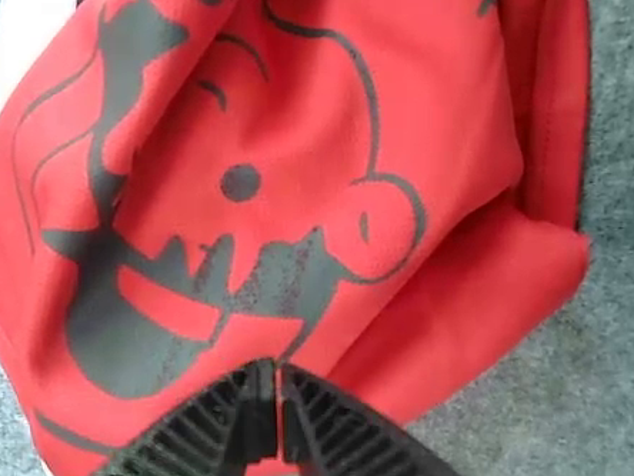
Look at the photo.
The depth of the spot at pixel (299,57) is 16.8 cm.
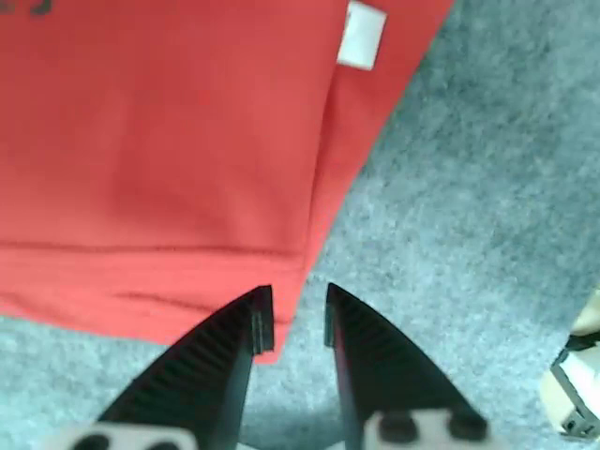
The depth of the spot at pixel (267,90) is 12.7 cm.
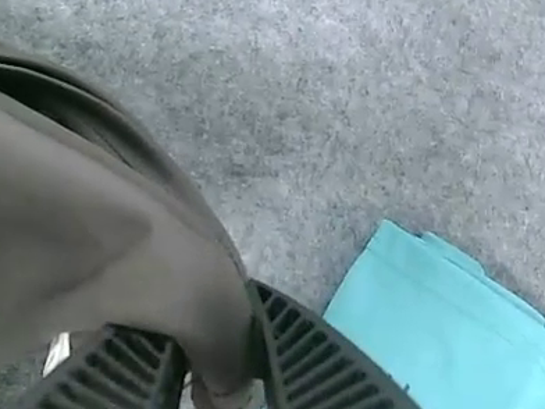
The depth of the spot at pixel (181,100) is 29.3 cm.
